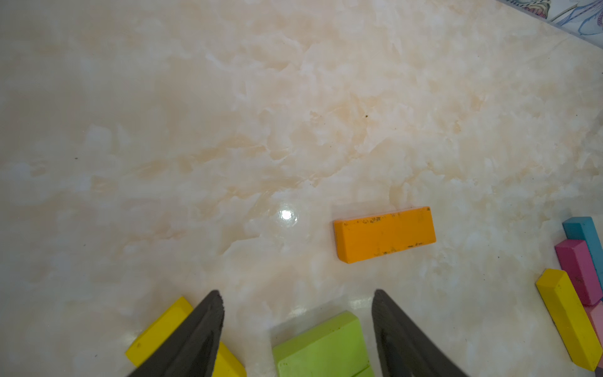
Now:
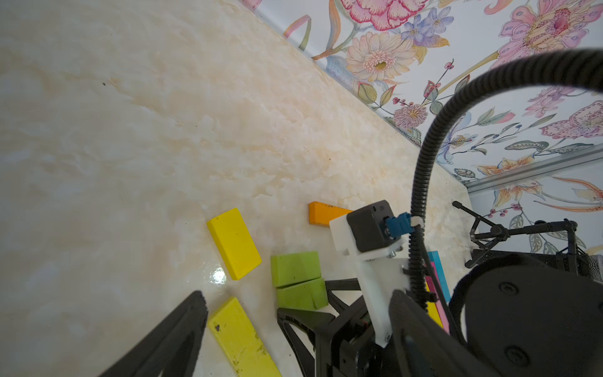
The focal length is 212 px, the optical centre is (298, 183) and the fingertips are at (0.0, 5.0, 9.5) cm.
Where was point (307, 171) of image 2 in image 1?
[324, 158]
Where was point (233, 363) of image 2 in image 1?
out of view
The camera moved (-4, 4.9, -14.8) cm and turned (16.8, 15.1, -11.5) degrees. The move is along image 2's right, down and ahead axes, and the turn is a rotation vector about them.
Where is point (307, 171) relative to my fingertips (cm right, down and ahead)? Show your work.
Same point in image 1: (324, 158)
Lens distortion: small
Corrected for the turn = (324, 158) rotated by (-16.8, -15.1, 11.5) degrees = (266, 221)
Parallax in y = 221 - 171 = 50 px
Pixels from centre = 221 - 183 = 38 px
Depth = (focal length * move down - pixels from centre * move ahead) / parallax = (212 * 4.9 - 38 * (-14.8)) / 50 = (1038.8 - (-562.4)) / 50 = 1601.2 / 50 = 32.0 cm
Right of the camera = (x - centre x) * depth / focal length = (307 - 298) * 32.0 / 212 = 1.4 cm
Down from the camera = (y - centre y) * depth / focal length = (171 - 183) * 32.0 / 212 = -1.8 cm
Offset = (right, down, depth) - fingertips = (1.4, -1.8, 32.0) - (0.0, 5.0, 9.5) = (1.4, -6.8, 22.5) cm
Would the fingertips close on that exact spot? no
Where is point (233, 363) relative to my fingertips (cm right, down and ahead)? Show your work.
Same point in image 1: out of view, so can't triangulate
Depth by eye ~ 17.7 cm
Right of the camera ~ -5.5 cm
Down from the camera ~ 14.1 cm
Offset = (right, down, depth) - fingertips = (-5.5, 14.1, 17.7) - (0.0, 5.0, 9.5) = (-5.5, 9.1, 8.2) cm
Would the fingertips close on that exact spot? no
